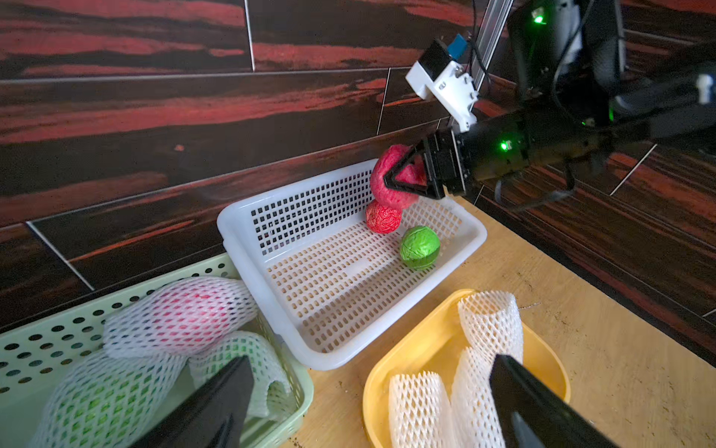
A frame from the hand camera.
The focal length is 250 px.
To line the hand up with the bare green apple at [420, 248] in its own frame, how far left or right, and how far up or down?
8.8 cm to the right, 12.6 cm down
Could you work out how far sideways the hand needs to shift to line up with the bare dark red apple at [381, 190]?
1.9 cm to the right
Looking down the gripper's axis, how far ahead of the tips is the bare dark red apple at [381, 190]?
23.5 cm
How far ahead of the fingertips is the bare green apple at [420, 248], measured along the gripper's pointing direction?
28.8 cm
